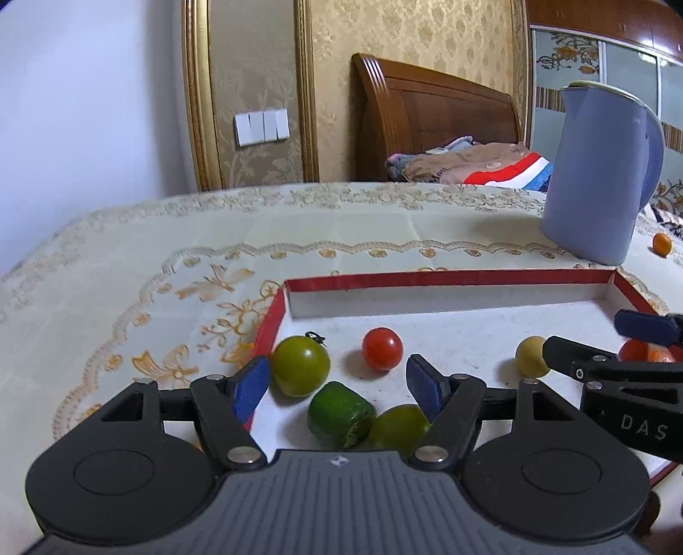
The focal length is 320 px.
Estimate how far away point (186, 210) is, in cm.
48.4
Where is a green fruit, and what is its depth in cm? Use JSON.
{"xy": [340, 417], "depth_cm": 14.1}
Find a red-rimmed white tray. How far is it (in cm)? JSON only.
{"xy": [465, 320], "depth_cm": 23.2}
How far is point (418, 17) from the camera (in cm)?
109.6
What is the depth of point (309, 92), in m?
0.863
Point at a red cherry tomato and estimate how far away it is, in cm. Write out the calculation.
Position in the image: (383, 347)
Edges: (372, 329), (391, 367)
Size in pixels = √((391 - 372)² + (367 - 329)²) = 42 px
Physical size ≈ 2.6 cm
Distance = focal length × physical size / size in pixels = 320 × 2.6 / 42 = 19.8 cm
